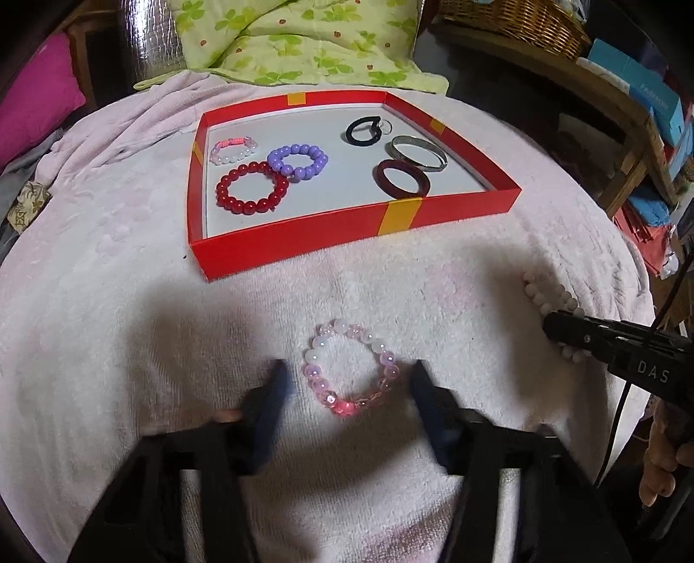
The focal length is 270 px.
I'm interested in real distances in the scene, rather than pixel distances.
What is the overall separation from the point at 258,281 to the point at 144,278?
0.282 feet

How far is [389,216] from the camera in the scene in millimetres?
158

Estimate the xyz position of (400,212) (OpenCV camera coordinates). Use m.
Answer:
(0.033, -0.053, 0.158)

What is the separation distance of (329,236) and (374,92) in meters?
0.306

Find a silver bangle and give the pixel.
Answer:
[418, 154]

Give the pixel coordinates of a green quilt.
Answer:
(303, 39)

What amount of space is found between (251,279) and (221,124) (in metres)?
0.258

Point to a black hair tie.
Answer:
(362,129)

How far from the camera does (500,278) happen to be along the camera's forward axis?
0.544ft

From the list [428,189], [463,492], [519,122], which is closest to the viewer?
[463,492]

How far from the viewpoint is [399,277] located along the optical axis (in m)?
0.157

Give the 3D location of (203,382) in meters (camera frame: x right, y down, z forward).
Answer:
(-0.072, 0.042, 0.114)

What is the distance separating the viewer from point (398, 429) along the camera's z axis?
0.370ft

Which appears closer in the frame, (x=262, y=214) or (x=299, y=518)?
(x=299, y=518)

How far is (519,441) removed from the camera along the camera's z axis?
0.061 m

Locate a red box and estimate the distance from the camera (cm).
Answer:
(303, 242), 15.0 cm

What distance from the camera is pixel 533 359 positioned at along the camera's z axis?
134 millimetres

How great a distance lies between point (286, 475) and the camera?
0.318ft

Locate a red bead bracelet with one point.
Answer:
(251,186)

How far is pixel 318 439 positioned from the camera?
0.353ft

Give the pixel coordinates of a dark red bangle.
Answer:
(403, 182)

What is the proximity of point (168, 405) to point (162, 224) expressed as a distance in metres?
0.143

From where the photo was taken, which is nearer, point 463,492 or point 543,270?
point 463,492
